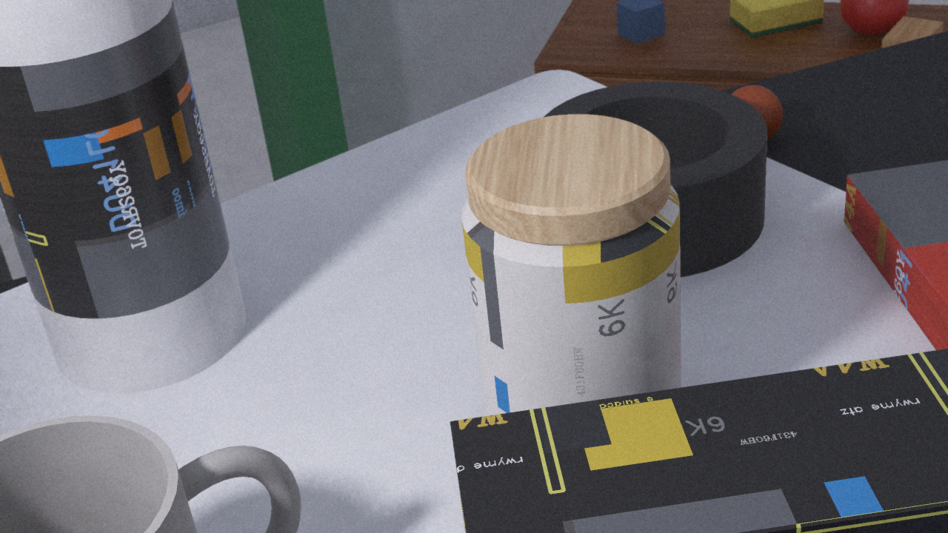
Operator: How distant is the jar seen at (572, 263) from the spot at pixel (207, 233), in cm?
Robot: Around 19.1 cm
Operator: How far from the camera would you say the jar seen at (572, 263) is, in cm?
Robot: Around 42.9 cm
Operator: How far into the scene is the spot at pixel (207, 233), counting from the camera, in cm?
Robot: Around 54.9 cm
Operator: I need to know: is the spot at pixel (935, 101) nearer the camera than the spot at pixel (928, 476) is?
Robot: Nope
Operator: How far into the scene is the spot at pixel (918, 456), counting from the camera, in cm?
Robot: Around 37.7 cm
Operator: What's the 3D distance the spot at pixel (129, 169) to the spot at pixel (935, 101), in cm?
Robot: Around 44.7 cm
Operator: Which is closer to the camera if you compare the spot at pixel (233, 295) and the spot at pixel (452, 517)?
Robot: The spot at pixel (452, 517)
Operator: Depth of the spot at pixel (129, 169) from the viewer, in cm?
Robot: Around 50.7 cm
